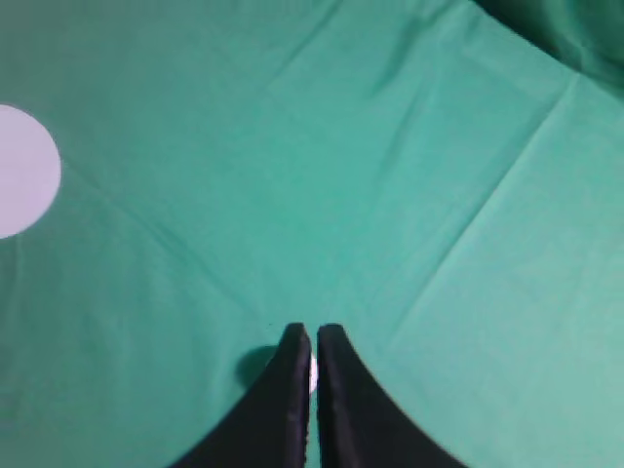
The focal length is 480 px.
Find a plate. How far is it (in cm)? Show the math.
Position in the image: (21, 175)
Edges: (31, 115), (31, 226)
Span in pixels = 226 − 115 = 111 px
True span ≈ 10.4 cm
Depth = focal length × true span ÷ span in pixels = 480 × 10.4 ÷ 111 = 45.0 cm
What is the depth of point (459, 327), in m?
0.398
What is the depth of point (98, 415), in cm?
37.8
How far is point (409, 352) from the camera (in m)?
0.392
